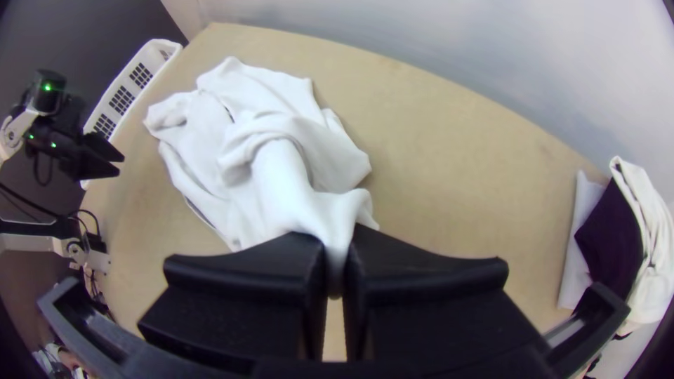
[request] Please determine how far apart the spot at (228, 40) and the spot at (434, 96) are. Measure in mm. Digits only.
[reply] 509
[request] please estimate depth for the spot at (434, 96)
Measure in mm. Digits only.
[reply] 347
[request] what is distance between the spot at (215, 222) and the spot at (234, 108)
Measure in mm. Digits only.
[reply] 171
